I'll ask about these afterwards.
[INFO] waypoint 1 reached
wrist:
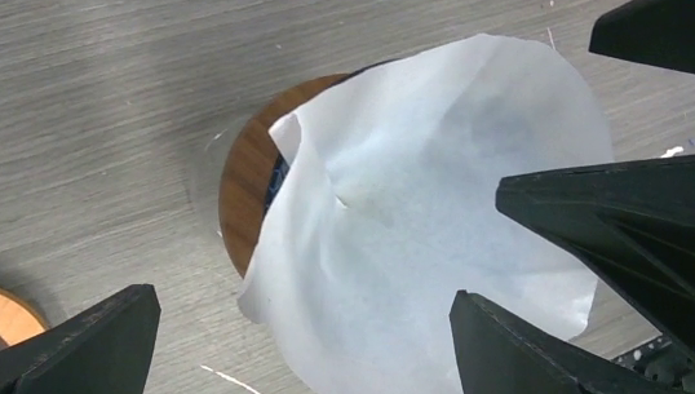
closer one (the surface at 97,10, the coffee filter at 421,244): The coffee filter at 421,244
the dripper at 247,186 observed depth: 200 mm
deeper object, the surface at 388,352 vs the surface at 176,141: The surface at 176,141
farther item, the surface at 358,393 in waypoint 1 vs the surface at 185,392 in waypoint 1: The surface at 185,392 in waypoint 1
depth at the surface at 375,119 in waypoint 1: 139 mm
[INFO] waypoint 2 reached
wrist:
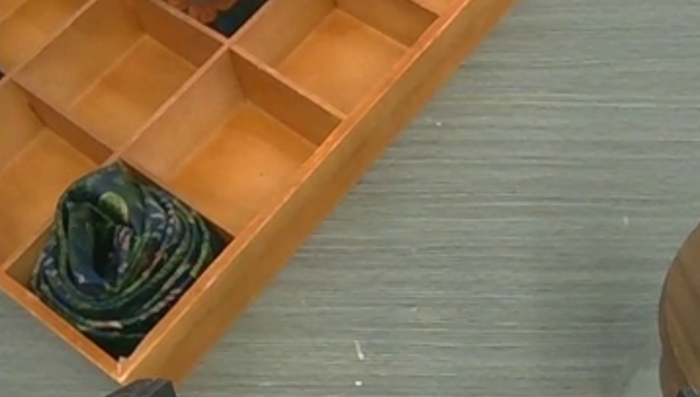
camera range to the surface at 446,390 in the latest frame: 416 mm
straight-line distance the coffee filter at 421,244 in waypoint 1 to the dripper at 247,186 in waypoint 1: 76 mm
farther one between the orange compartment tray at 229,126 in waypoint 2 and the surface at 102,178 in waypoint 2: The orange compartment tray at 229,126 in waypoint 2
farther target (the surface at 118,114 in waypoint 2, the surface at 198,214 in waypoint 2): The surface at 118,114 in waypoint 2
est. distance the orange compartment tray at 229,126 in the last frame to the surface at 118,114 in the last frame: 68 mm
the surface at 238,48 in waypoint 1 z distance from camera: 338 mm
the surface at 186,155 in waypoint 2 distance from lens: 494 mm
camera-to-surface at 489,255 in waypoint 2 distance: 451 mm
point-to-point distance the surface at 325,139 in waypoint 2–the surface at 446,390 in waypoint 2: 156 mm
